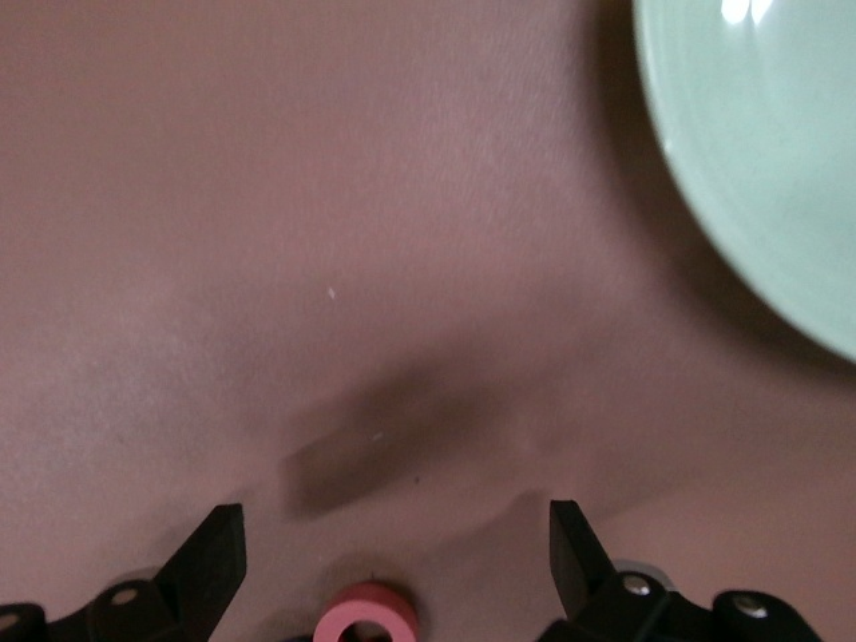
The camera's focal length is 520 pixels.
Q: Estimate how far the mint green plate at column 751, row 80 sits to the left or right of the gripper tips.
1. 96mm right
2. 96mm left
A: 1. 96mm right
